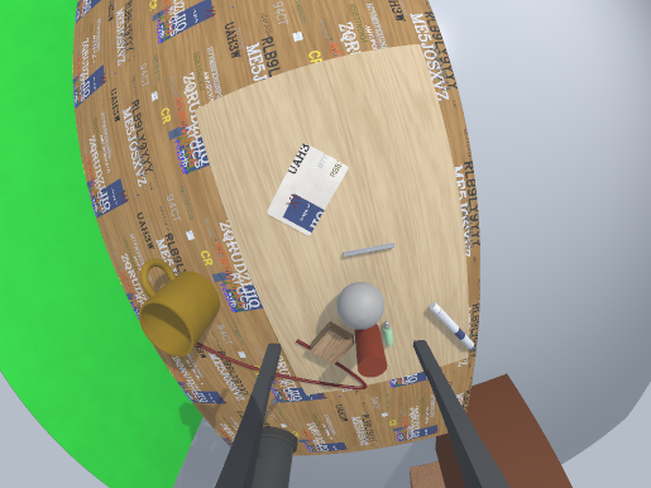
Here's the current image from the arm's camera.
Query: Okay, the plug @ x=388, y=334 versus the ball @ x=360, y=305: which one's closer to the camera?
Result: ball
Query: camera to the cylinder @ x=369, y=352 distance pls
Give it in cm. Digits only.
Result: 26.3
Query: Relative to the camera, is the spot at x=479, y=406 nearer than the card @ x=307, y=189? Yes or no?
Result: No.
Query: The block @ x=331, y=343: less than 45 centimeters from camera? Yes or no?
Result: Yes.
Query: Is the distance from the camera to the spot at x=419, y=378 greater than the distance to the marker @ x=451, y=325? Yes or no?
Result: Yes.
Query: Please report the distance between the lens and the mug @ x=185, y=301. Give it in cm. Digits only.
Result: 25.8
